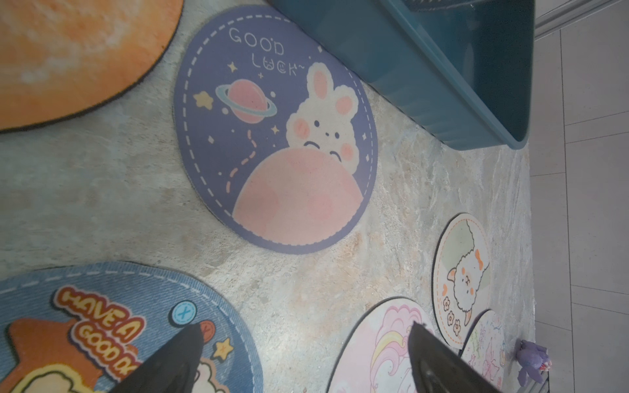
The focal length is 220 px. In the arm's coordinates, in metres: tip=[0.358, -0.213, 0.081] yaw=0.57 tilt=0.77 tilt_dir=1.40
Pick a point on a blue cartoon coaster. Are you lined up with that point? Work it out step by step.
Blue cartoon coaster: pixel (276, 126)
Going straight down, the gripper lands at: (254, 285)
Offset right in the picture: about 0.013 m
Offset up in the picture: about 0.107 m
Picture right, in the arm's axes = (cos(yaw), sin(yaw)) = (cos(0.57), sin(0.57)) = (0.842, 0.540)
Picture up, in the arm's axes = (-sin(yaw), cos(yaw)) = (-0.540, 0.842)
Move = offset right * picture right + offset up * picture up = 0.013 * (0.842, 0.540) + 0.107 * (-0.540, 0.842) = (-0.047, 0.097) m
New position = tip + move = (0.358, -0.213) + (-0.047, 0.097) = (0.311, -0.116) m
Distance to move = sqrt((-0.047)^2 + 0.097^2) = 0.108 m
Lined up (within 0.02 m)? 0.108 >= 0.02, so no
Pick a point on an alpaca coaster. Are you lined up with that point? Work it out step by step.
Alpaca coaster: pixel (462, 269)
Going straight down, the gripper lands at: (254, 285)
Offset right in the picture: about 0.299 m
Offset up in the picture: about -0.025 m (measured in the arm's xy plane; from this camera angle, the point appears above the landing spot)
Picture right, in the arm's axes = (cos(yaw), sin(yaw)) = (cos(0.57), sin(0.57)) = (0.842, 0.540)
Picture up, in the arm's axes = (-sin(yaw), cos(yaw)) = (-0.540, 0.842)
Move = offset right * picture right + offset up * picture up = 0.299 * (0.842, 0.540) + (-0.025) * (-0.540, 0.842) = (0.265, 0.140) m
New position = tip + move = (0.358, -0.213) + (0.265, 0.140) = (0.623, -0.073) m
Distance to move = sqrt(0.265^2 + 0.140^2) = 0.300 m
Lined up (within 0.02 m)? 0.300 >= 0.02, so no
